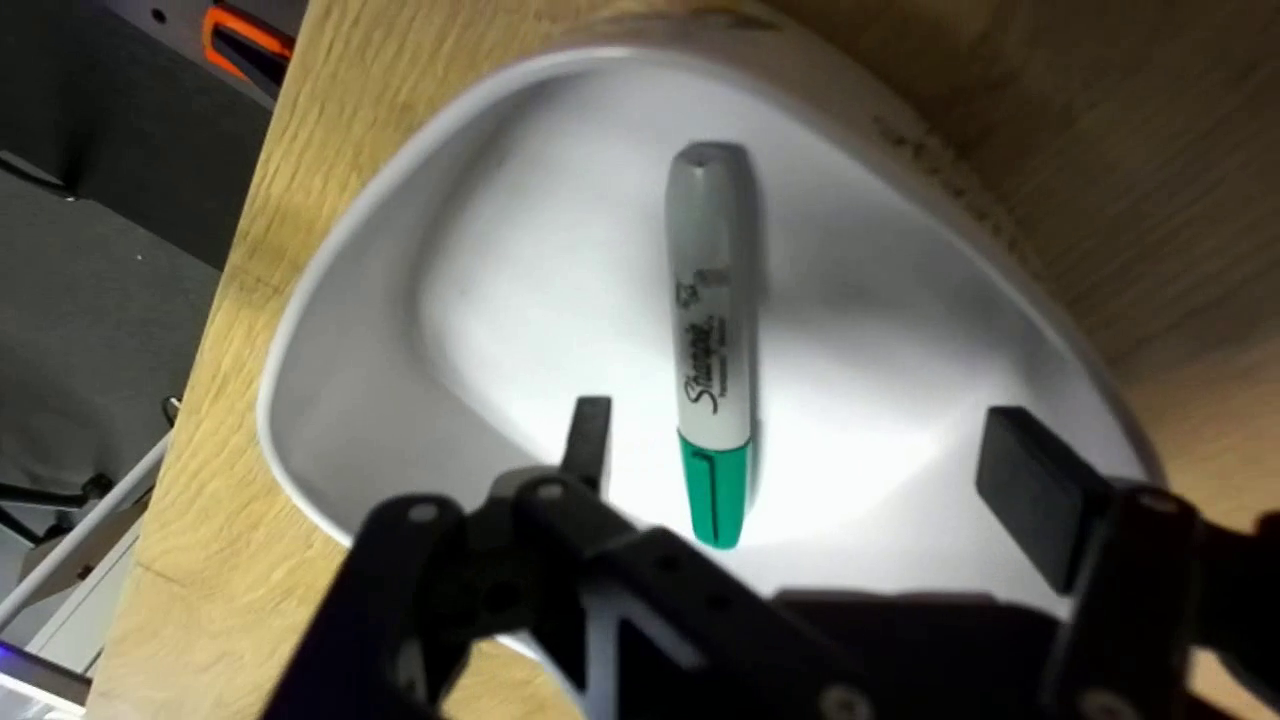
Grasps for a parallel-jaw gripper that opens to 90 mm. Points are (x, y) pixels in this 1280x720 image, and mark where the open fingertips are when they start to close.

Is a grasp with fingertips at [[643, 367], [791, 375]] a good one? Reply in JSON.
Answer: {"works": true}

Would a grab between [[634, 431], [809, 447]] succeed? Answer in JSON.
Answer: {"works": true}

